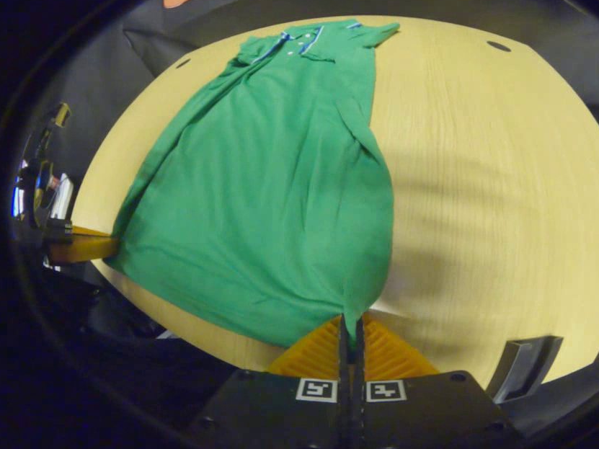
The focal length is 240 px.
1. Quick one: depth of the spot at (473, 252)?
0.127 meters
2. how about the spot at (447, 229), is it farther than 0.3 meters from the camera
No
3. How far is the spot at (473, 252) from the spot at (303, 368)?
0.140 meters
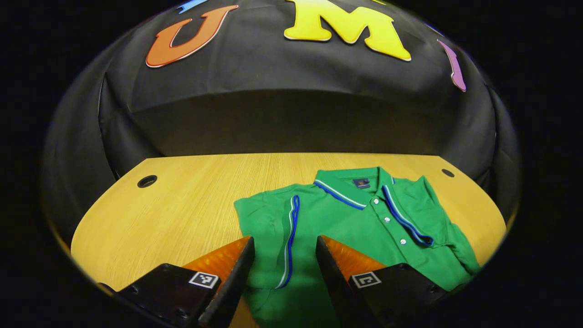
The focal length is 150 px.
4. Quick one: depth of the spot at (276, 135)?
0.309 meters
5. how about the spot at (247, 238), is it farther than 0.28 meters from the camera
No
6. How far is the spot at (266, 135) from the spot at (363, 202)?
0.242 meters
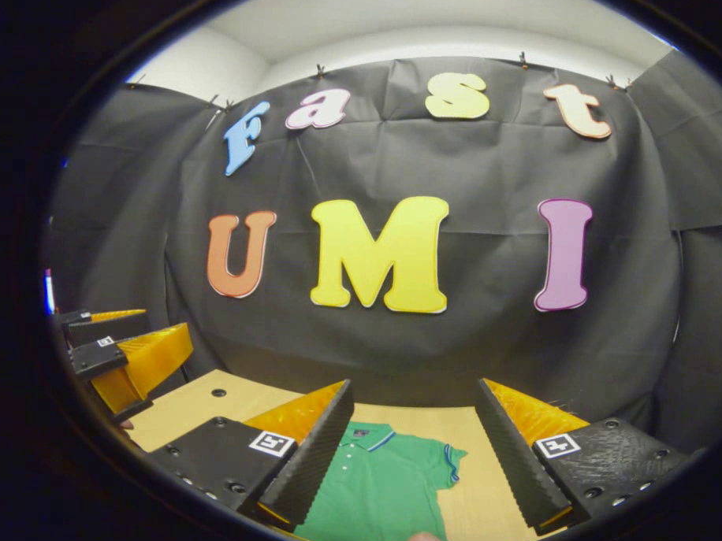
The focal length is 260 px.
7. Quick one: depth of the spot at (473, 179)?
0.525 meters
8. how about the spot at (429, 132), is it farther than 0.41 meters from the camera
Yes
9. How far is the spot at (519, 248) from the spot at (553, 124)?
0.457 meters
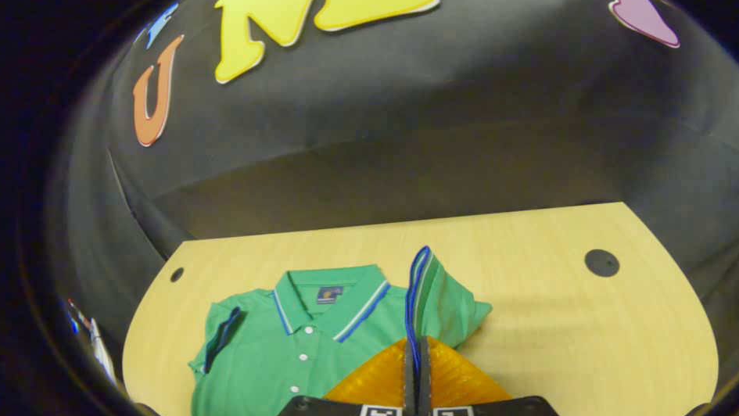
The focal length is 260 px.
10. Quick one: depth of the spot at (388, 109)?
0.269 meters
11. how about the spot at (428, 306), is it farther than 0.09 meters from the camera
Yes
12. How far is the spot at (275, 317) from the spot at (388, 109)?
0.331 meters
